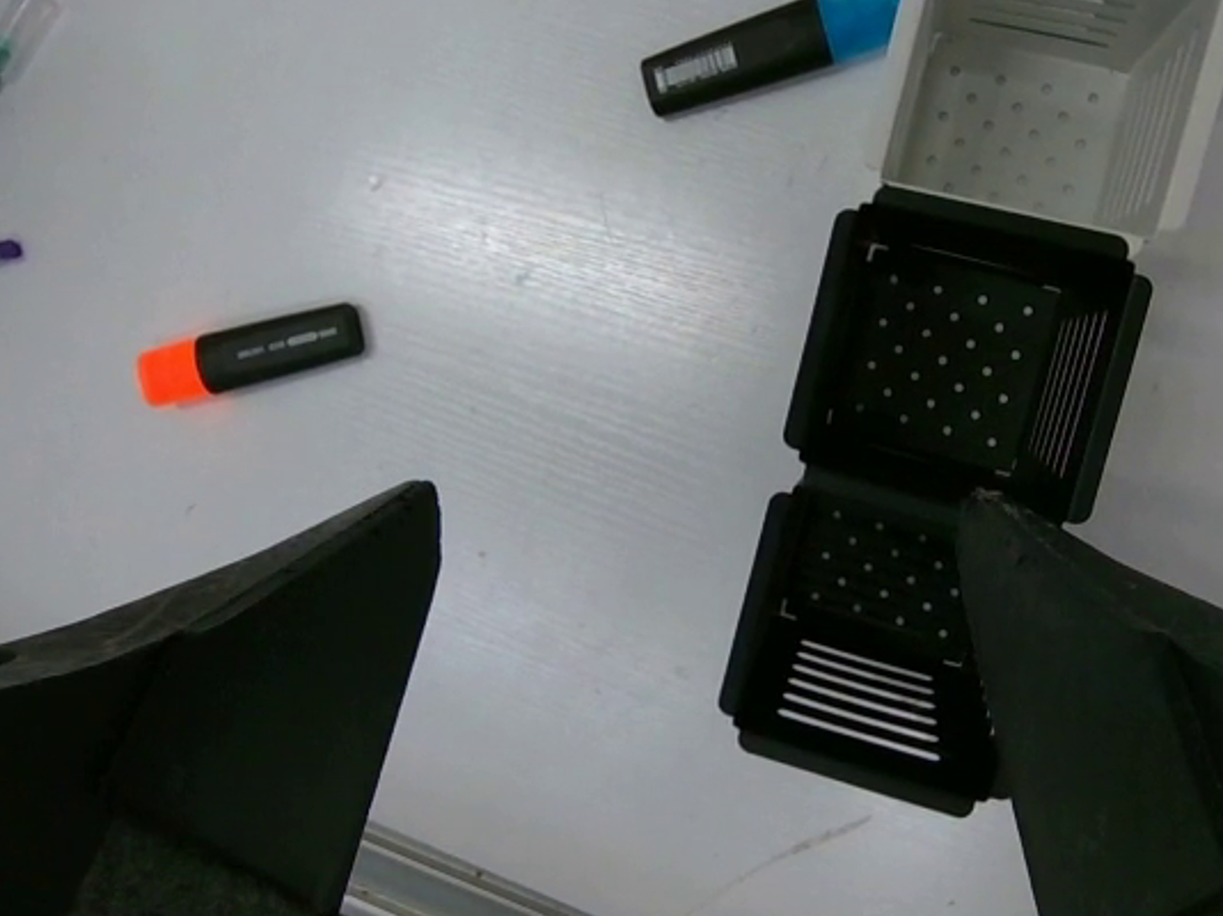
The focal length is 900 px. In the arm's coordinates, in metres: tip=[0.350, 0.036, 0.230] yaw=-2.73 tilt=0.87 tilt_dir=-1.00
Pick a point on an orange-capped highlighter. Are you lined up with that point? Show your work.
Orange-capped highlighter: at (230, 360)
Spot straight below the gripper: (781, 454)
Offset right in the image ≈ -0.255 m
Offset up in the image ≈ 0.029 m
Image right, in the arm's axes = (cos(yaw), sin(yaw)) = (cos(-2.73), sin(-2.73)) = (-0.916, -0.400)
Image up, in the arm's axes = (-sin(yaw), cos(yaw)) = (0.400, -0.916)
Move = offset right × image right + offset up × image up = -0.255 × (-0.916, -0.400) + 0.029 × (0.400, -0.916) = (0.245, 0.075) m
Goal = tip + move = (0.350, 0.036) + (0.245, 0.075) = (0.595, 0.111) m
Distance to move = √(0.245² + 0.075²) = 0.256 m
Lined up (within 0.02 m)? 0.256 ≥ 0.02, so no
